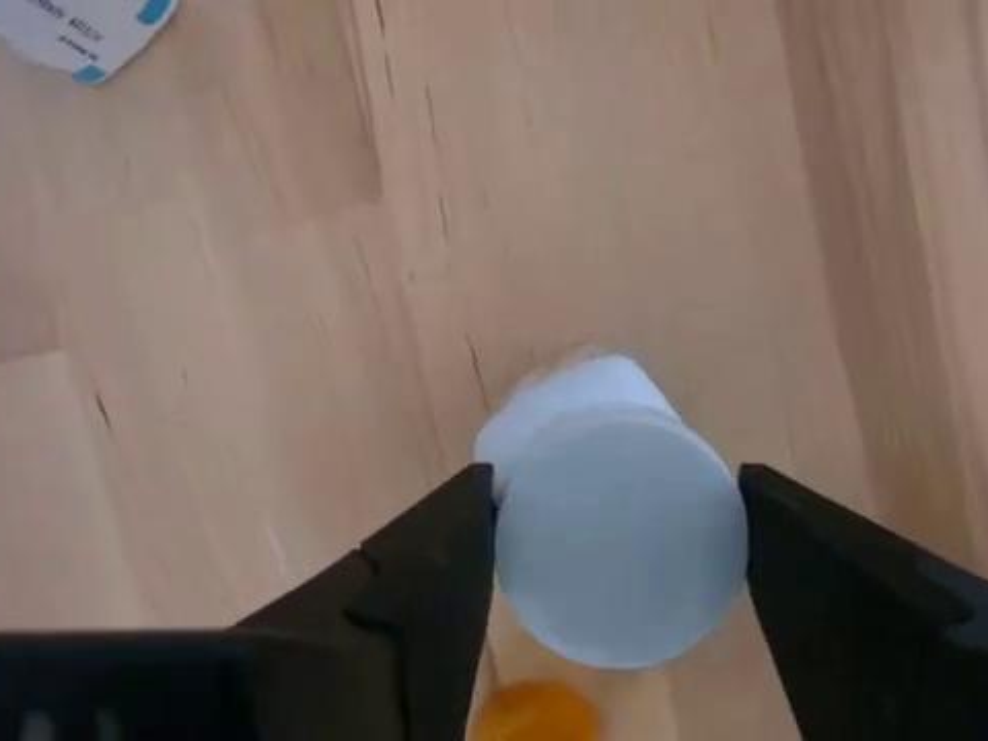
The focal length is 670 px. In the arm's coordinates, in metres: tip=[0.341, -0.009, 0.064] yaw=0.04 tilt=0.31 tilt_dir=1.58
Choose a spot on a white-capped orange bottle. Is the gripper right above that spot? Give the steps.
White-capped orange bottle: at (616, 538)
Spot straight below the gripper: (625, 487)
Error right in the picture ≈ -0.003 m
Error up in the picture ≈ -0.005 m
Picture right, in the arm's axes = (cos(yaw), sin(yaw)) = (cos(0.04), sin(0.04)) = (0.999, 0.040)
Picture up, in the arm's axes = (-sin(yaw), cos(yaw)) = (-0.040, 0.999)
Move = error right × picture right + error up × picture up = -0.003 × (0.999, 0.040) + (-0.005) × (-0.040, 0.999) = (-0.003, -0.005) m
Target = tip + move = (0.341, -0.009) + (-0.003, -0.005) = (0.338, -0.014) m
Distance to move = √((-0.003)² + (-0.005)²) = 0.006 m
Lined up (within 0.02 m)? 0.006 < 0.02, so yes
